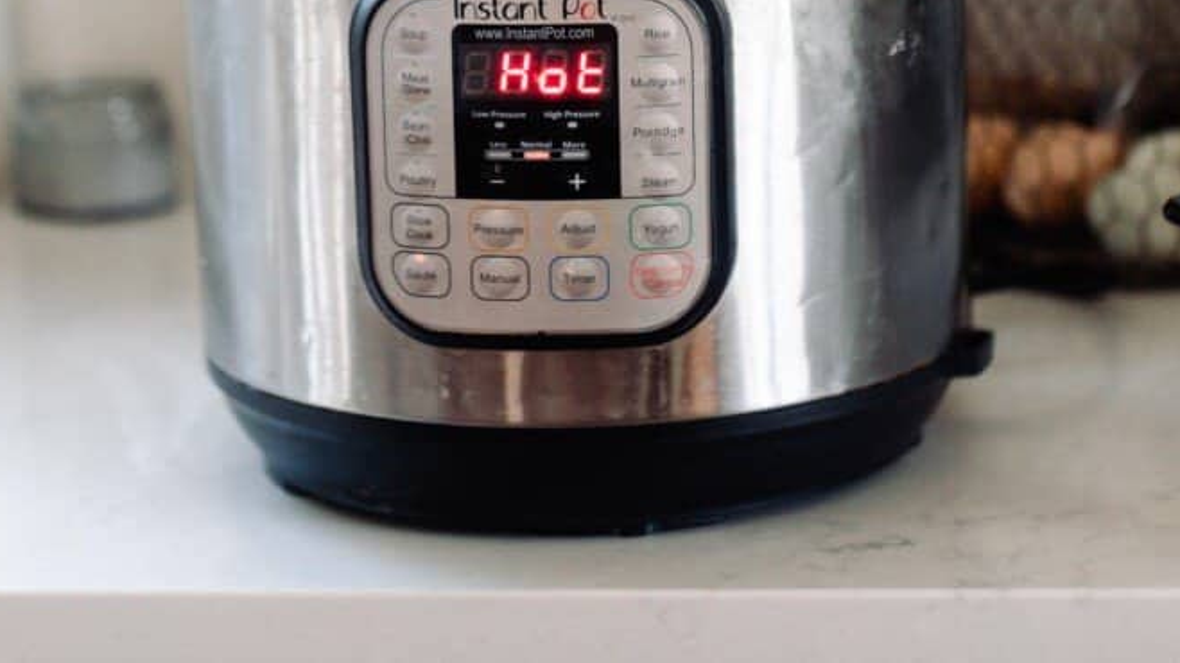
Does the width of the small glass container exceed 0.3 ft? No
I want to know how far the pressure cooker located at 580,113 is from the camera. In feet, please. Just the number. 4
